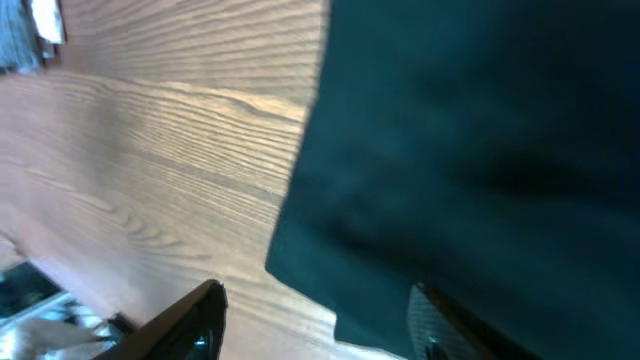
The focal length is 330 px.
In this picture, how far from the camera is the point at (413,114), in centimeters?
Looks like 17.8 cm.
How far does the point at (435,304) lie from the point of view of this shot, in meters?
It's about 0.076 m away.
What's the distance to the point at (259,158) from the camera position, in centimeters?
I'd estimate 24.8 cm.
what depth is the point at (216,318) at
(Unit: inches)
It's 3.4 in away.
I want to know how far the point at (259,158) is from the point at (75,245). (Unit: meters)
Around 0.467 m.
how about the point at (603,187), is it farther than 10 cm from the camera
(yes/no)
yes
